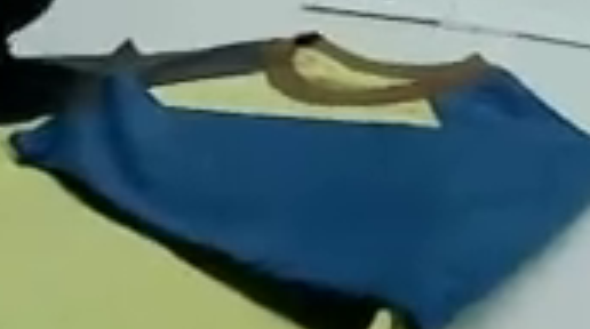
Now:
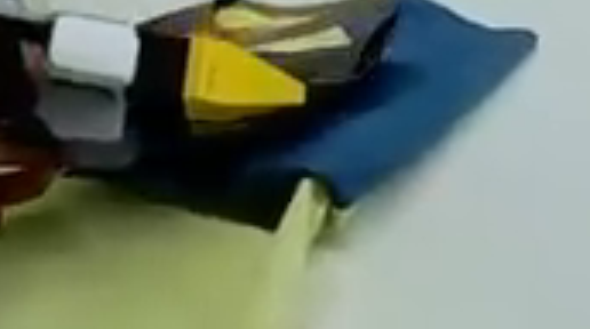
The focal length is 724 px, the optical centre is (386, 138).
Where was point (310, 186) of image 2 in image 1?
[395, 308]
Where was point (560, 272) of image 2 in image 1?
out of view
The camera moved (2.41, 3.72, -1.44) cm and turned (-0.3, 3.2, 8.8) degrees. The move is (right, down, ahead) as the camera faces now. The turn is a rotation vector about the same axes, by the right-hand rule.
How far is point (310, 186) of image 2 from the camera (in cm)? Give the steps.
Same point in image 1: (395, 308)
Lens distortion: small
Without the rotation = (395, 308) rotated by (0.3, -3.2, -8.8) degrees = (380, 304)
Disparity in y = 304 - 186 = 118 px
Pixels from centre = 304 - 138 = 166 px
Depth = (focal length * move down - pixels from centre * move ahead) / disparity = (724 * 3.72 - 166 * (-1.44)) / 118 = (2693.28 - (-239.04)) / 118 = 2932.32 / 118 = 24.9 cm
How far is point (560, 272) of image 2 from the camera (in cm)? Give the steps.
Same point in image 1: out of view, so can't triangulate
Depth ≈ 20.6 cm
